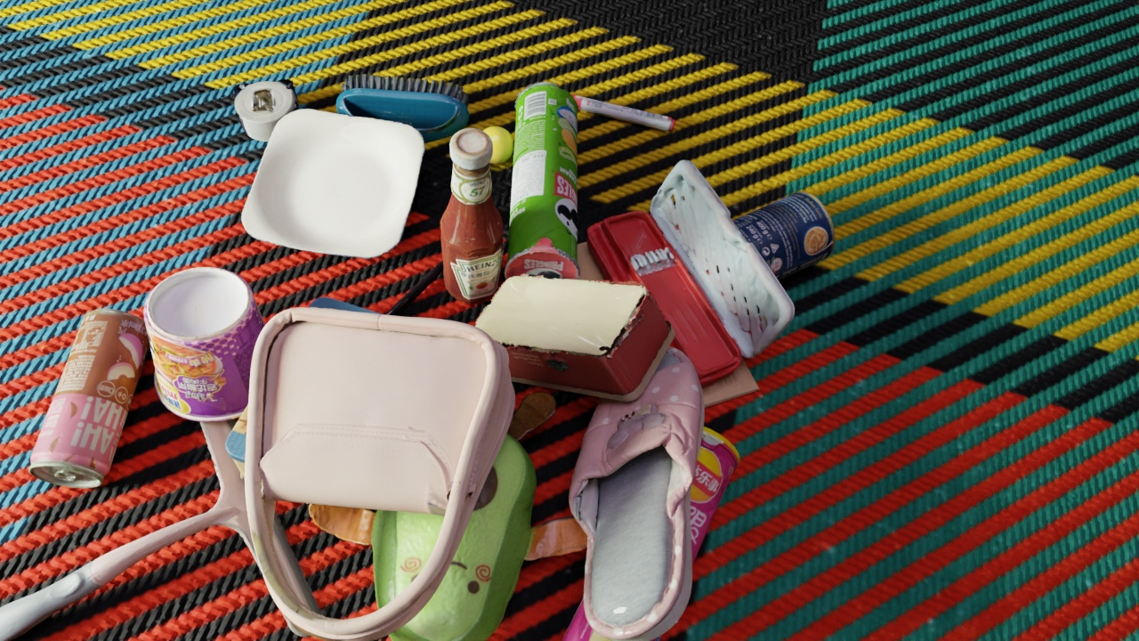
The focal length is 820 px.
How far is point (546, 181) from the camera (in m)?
0.797
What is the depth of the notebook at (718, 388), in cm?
80.6
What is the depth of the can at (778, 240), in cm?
82.3
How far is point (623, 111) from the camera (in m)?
0.931
